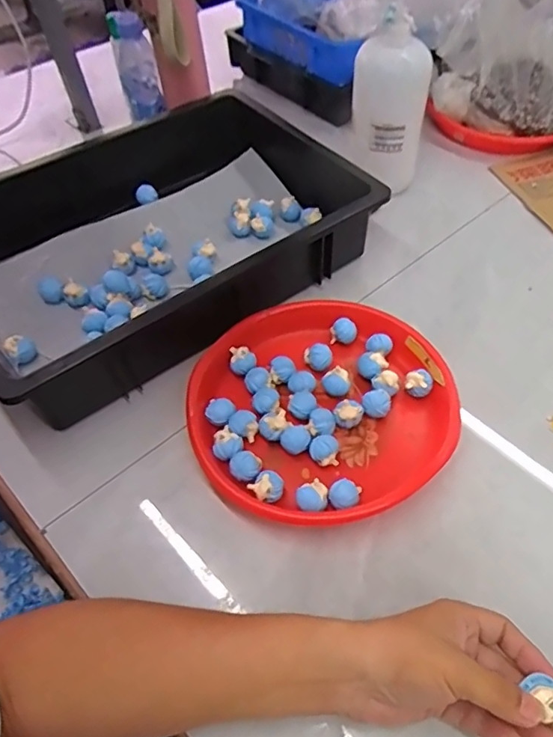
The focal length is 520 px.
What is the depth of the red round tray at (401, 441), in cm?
51.9
